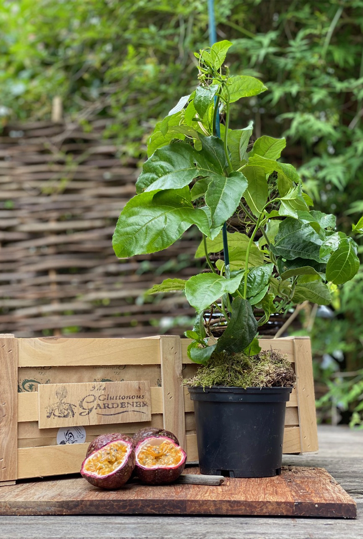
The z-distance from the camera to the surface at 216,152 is 967 mm.
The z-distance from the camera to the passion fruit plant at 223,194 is 931 mm.
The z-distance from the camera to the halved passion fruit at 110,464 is 932 mm.
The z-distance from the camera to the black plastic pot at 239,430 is 956 mm.
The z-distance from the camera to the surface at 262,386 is 955 mm.
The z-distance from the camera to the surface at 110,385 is 1037 mm.
